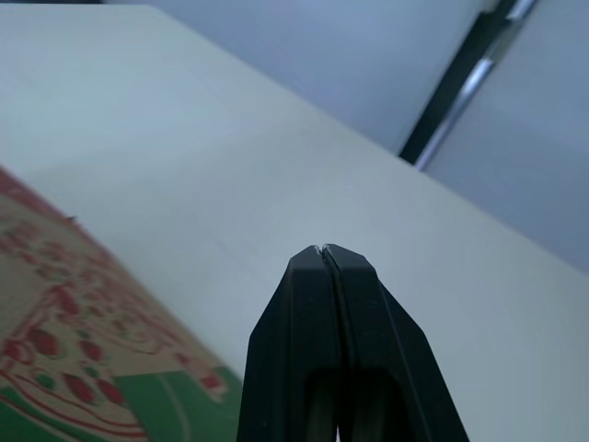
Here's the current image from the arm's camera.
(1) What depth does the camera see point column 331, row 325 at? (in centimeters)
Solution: 6.3 centimeters
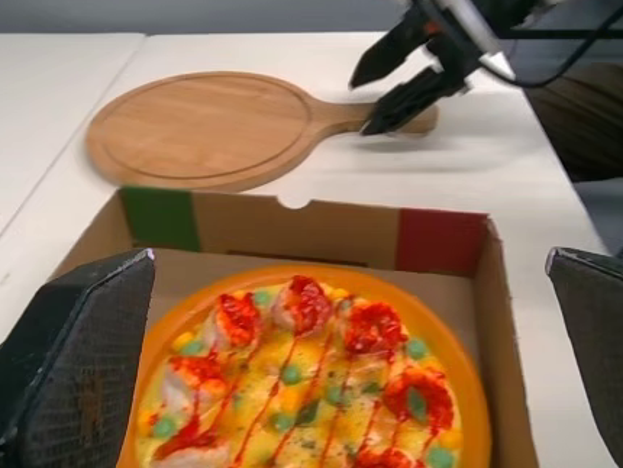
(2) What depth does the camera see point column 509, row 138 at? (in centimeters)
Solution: 45.8 centimeters
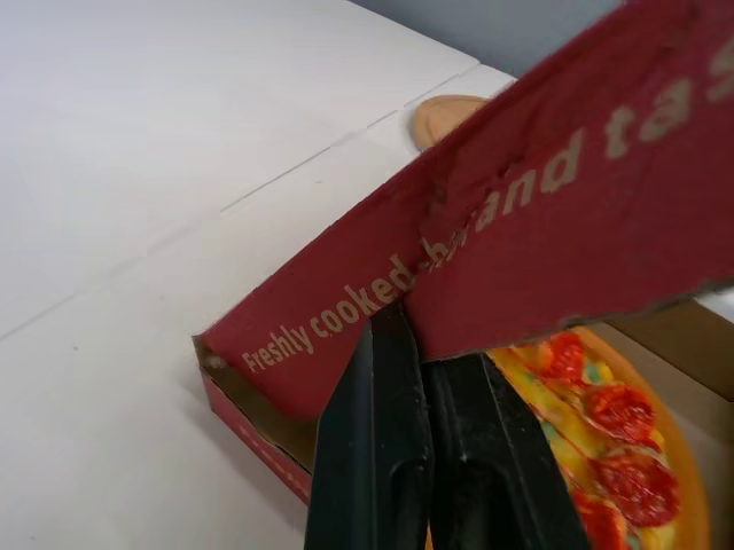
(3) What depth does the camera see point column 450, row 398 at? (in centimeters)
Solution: 6.5 centimeters
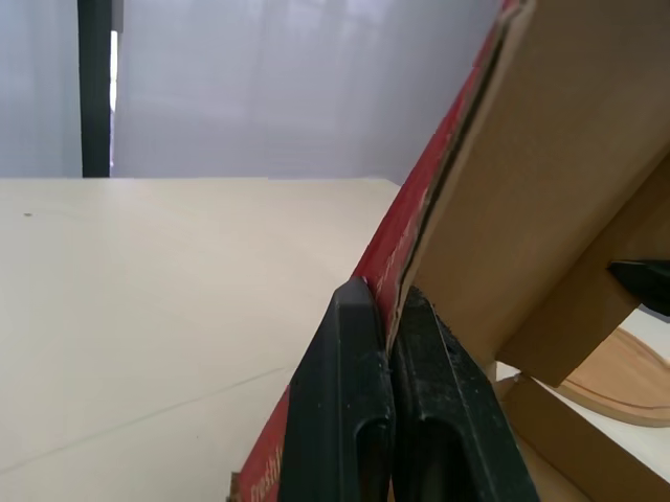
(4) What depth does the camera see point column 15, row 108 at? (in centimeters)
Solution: 54.9 centimeters
